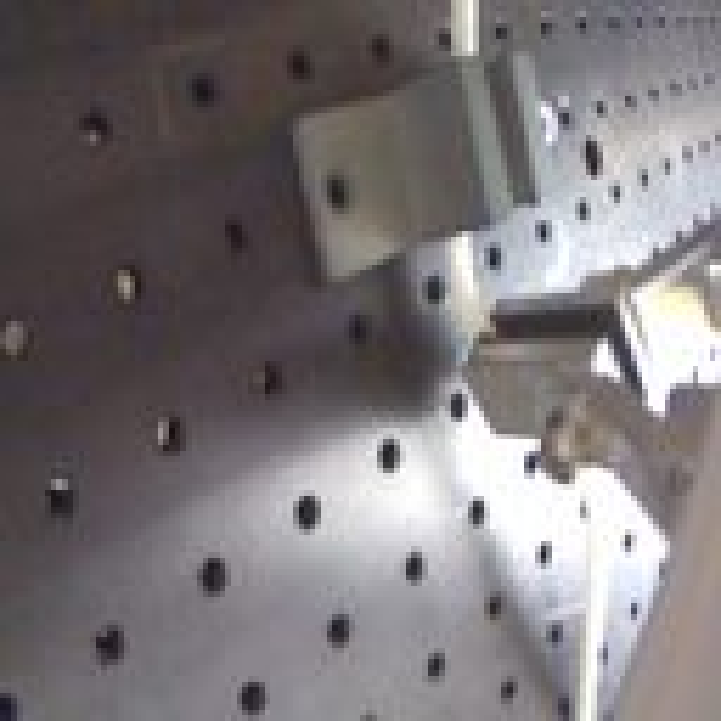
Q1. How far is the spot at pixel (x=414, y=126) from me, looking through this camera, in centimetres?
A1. It's 13.7 cm away.

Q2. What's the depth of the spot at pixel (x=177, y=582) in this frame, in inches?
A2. That's 4.6 in.

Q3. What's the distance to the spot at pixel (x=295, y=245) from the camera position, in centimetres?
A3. The spot at pixel (x=295, y=245) sits about 13.1 cm away.

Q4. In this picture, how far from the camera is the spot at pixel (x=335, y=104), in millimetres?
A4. I'd estimate 137 mm.

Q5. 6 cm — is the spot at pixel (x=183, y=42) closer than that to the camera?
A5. no

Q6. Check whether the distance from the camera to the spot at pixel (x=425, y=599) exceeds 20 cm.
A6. no

